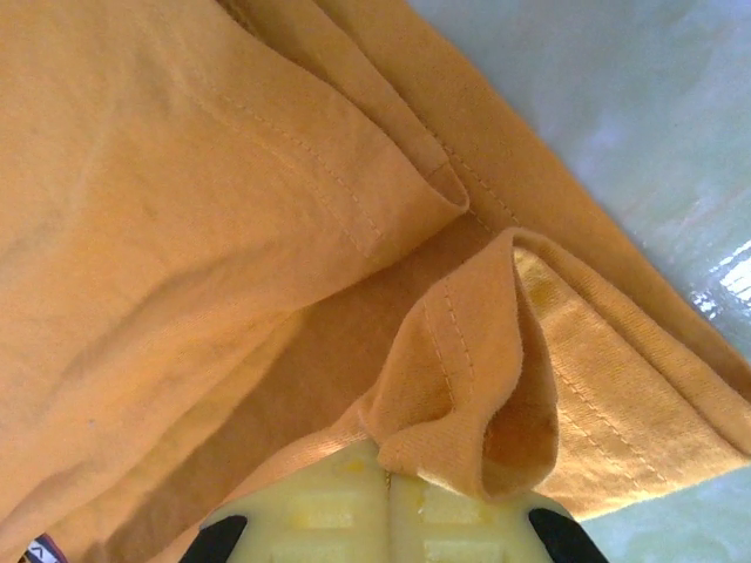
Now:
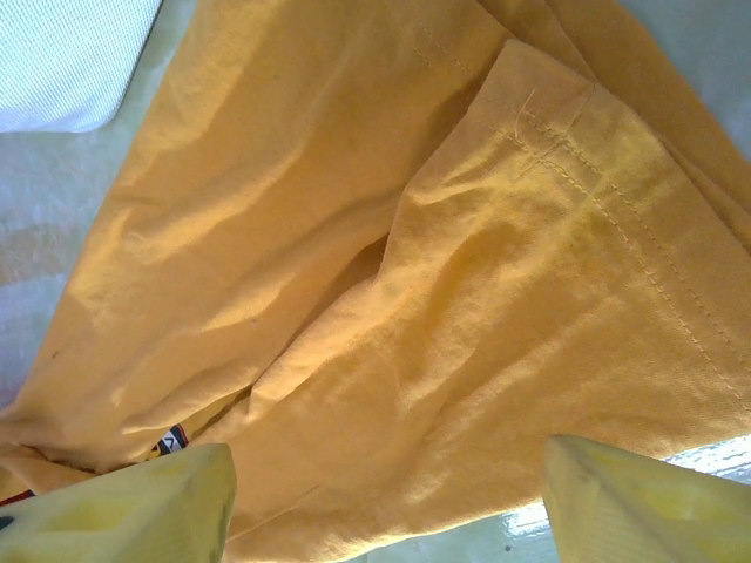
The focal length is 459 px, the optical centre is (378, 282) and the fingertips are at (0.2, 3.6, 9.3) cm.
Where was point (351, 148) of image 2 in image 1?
[149, 218]
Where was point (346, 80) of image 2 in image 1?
[119, 138]
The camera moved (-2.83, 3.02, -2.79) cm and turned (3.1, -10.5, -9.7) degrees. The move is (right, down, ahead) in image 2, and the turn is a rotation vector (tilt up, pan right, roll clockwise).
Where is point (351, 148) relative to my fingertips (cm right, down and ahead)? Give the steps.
Match in image 1: (149, 218)
Lens distortion: small
Without the rotation = (149, 218) rotated by (-3.1, 10.5, 9.7) degrees = (258, 219)
Disparity in x = 258 - 351 = -93 px
Pixels from centre = 258 - 378 = -120 px
Depth = (focal length * move right - pixels from centre * move ahead) / disparity = (459 * (-2.83) - (-120) * (-2.79)) / (-93) = (-1298.97 - 334.8) / (-93) = -1633.77 / (-93) = 17.6 cm
Right of the camera = (x - centre x) * depth / focal length = (351 - 378) * 17.6 / 459 = -1.0 cm
Down from the camera = (y - centre y) * depth / focal length = (148 - 282) * 17.6 / 459 = -5.1 cm
Offset = (right, down, depth) - fingertips = (-1.0, -5.1, 17.6) - (0.2, 3.6, 9.3) = (-1.2, -8.7, 8.3) cm
Would closing now pinch that exact spot? no
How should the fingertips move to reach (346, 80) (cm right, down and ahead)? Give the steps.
Match in image 1: (119, 138)
Lens distortion: small
Without the rotation = (119, 138) rotated by (-3.1, 10.5, 9.7) degrees = (246, 143)
Disparity in x = 246 - 346 = -100 px
Pixels from centre = 246 - 378 = -132 px
Depth = (focal length * move right - pixels from centre * move ahead) / disparity = (459 * (-2.83) - (-132) * (-2.79)) / (-100) = (-1298.97 - 368.28) / (-100) = -1667.25 / (-100) = 16.7 cm
Right of the camera = (x - centre x) * depth / focal length = (346 - 378) * 16.7 / 459 = -1.2 cm
Down from the camera = (y - centre y) * depth / focal length = (80 - 282) * 16.7 / 459 = -7.3 cm
Offset = (right, down, depth) - fingertips = (-1.2, -7.3, 16.7) - (0.2, 3.6, 9.3) = (-1.4, -10.9, 7.4) cm
Would closing now pinch that exact spot? no
